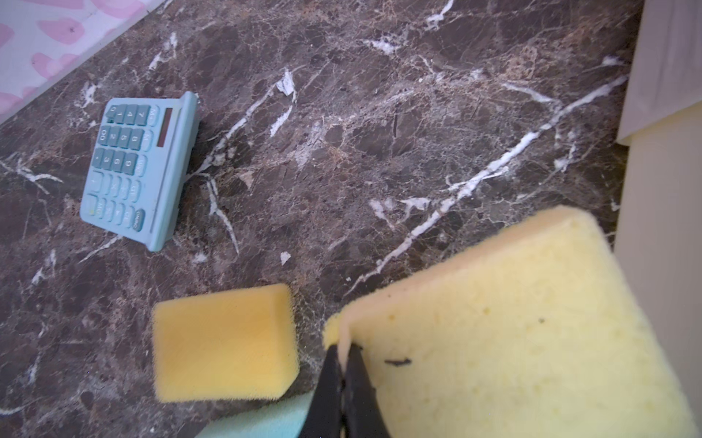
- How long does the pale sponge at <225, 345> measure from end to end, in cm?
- About 11.0 centimetres.
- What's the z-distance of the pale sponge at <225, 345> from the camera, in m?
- About 0.178 metres.
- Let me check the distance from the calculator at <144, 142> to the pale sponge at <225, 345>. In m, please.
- About 0.178 metres.
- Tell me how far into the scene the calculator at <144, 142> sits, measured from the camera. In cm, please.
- About 21.6 centimetres.
